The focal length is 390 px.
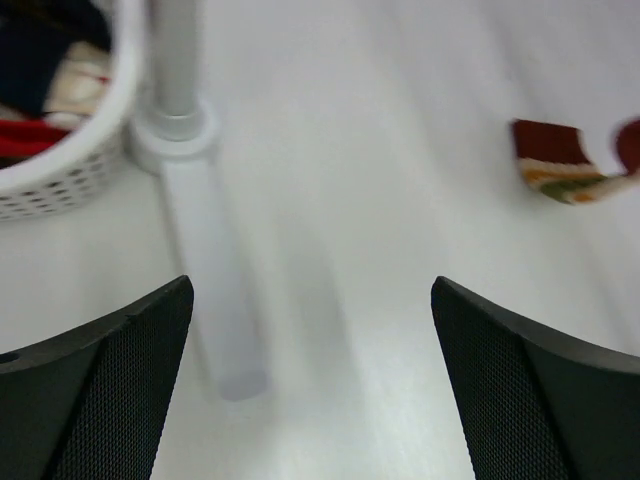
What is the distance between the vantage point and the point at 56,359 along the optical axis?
0.073 meters

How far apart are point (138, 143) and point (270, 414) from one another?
7.29 inches

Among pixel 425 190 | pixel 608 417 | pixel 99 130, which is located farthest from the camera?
pixel 425 190

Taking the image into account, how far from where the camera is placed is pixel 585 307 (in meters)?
0.306

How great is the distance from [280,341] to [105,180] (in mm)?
141

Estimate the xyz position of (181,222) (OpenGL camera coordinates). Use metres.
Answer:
(-0.086, 0.012, -0.242)

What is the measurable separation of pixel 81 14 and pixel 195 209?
134 millimetres

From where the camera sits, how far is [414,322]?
0.272m

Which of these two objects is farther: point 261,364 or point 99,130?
point 261,364

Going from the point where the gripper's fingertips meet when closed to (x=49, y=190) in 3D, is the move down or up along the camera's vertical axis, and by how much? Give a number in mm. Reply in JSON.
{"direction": "up", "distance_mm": 44}

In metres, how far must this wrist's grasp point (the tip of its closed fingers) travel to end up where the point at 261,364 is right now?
0.097

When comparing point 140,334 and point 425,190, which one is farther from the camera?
point 425,190

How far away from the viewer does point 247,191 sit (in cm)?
27.6

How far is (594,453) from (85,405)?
0.318 feet

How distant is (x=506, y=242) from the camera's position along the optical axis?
12.14 inches

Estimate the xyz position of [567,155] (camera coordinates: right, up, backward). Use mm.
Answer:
(218, 77, -344)

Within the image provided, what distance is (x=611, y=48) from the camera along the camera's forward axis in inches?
16.24

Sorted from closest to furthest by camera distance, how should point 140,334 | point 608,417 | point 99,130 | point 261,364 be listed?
point 608,417
point 140,334
point 99,130
point 261,364

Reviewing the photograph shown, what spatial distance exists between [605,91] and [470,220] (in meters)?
0.230

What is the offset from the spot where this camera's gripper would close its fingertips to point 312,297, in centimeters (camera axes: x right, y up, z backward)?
(-0.2, -1.9, -11.3)

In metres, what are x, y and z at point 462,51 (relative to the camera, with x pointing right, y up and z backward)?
(0.132, 0.178, -0.364)

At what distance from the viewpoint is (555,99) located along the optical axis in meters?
0.370

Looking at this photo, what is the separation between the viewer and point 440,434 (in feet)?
0.828

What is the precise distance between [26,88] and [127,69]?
6.2cm

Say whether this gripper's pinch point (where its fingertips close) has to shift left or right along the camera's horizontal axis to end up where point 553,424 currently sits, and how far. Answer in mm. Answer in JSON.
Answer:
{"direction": "right", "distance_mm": 48}

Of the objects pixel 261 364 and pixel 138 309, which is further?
pixel 261 364

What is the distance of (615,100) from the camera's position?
1.275 ft
